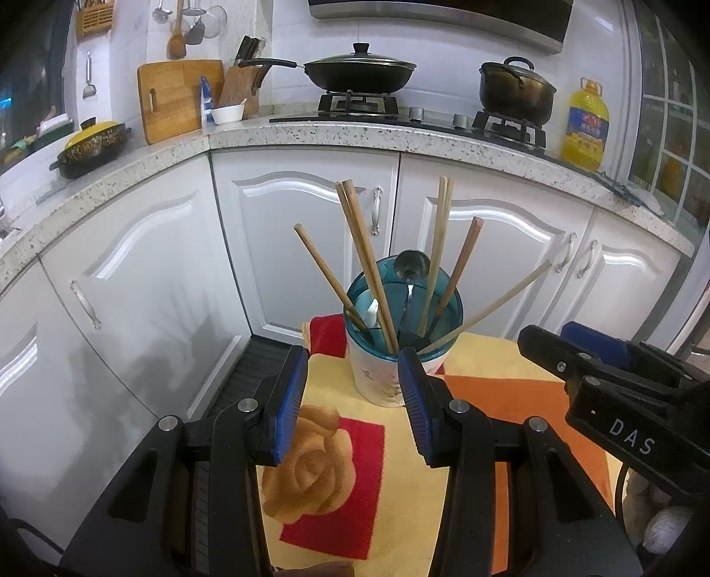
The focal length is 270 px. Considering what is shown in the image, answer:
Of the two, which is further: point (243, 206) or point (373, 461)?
point (243, 206)

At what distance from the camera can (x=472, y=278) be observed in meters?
0.592

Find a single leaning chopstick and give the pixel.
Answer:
(486,311)

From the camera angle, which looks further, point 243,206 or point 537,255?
point 243,206

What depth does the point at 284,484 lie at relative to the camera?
8.95 inches

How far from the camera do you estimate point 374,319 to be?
0.266 meters

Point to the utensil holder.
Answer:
(395, 346)

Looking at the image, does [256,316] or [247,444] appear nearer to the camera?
[247,444]

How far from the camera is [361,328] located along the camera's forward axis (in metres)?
0.271

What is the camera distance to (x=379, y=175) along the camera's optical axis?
19.66 inches

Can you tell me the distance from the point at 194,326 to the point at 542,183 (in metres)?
0.859

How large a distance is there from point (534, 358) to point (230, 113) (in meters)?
0.951

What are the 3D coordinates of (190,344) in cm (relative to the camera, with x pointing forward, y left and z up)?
(62.6, 42.6, -14.4)

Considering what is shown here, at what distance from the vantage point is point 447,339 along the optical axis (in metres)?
0.233

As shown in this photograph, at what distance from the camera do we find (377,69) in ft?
1.698

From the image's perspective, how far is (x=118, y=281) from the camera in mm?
375

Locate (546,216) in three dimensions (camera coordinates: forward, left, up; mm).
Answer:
(448, -406, 153)

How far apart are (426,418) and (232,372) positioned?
933 millimetres

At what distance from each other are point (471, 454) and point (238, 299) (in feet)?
2.867
